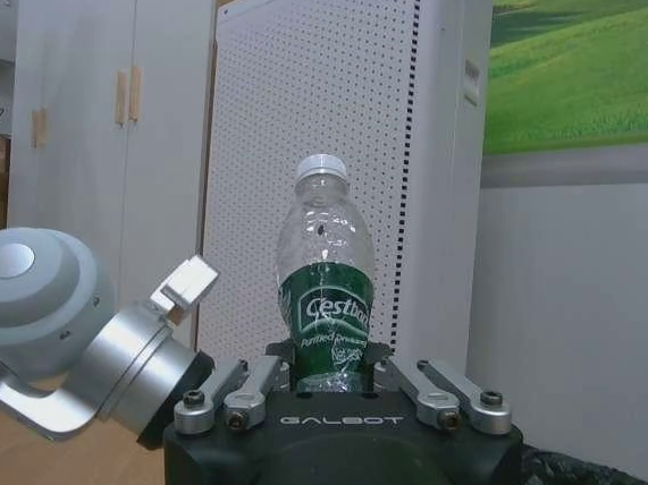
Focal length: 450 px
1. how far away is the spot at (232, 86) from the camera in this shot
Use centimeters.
100.0
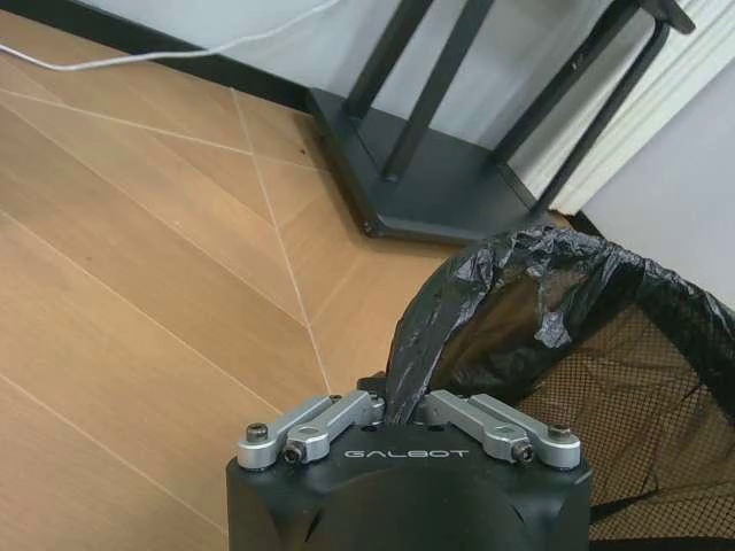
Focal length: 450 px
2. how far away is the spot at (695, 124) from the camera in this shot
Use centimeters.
135.6
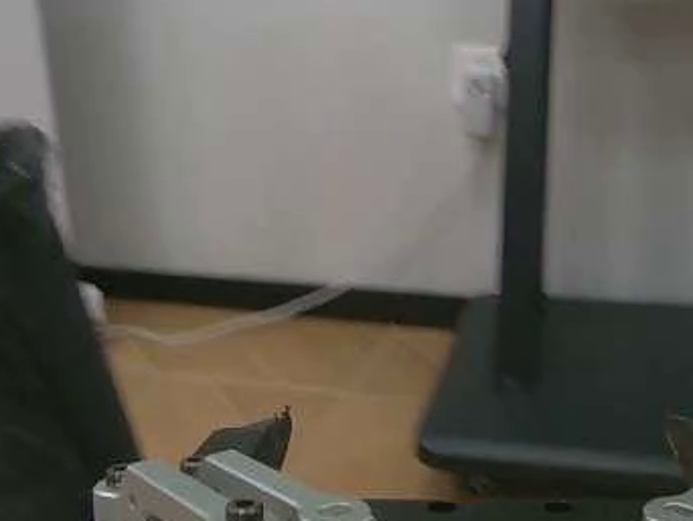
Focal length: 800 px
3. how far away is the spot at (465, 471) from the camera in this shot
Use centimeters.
77.6
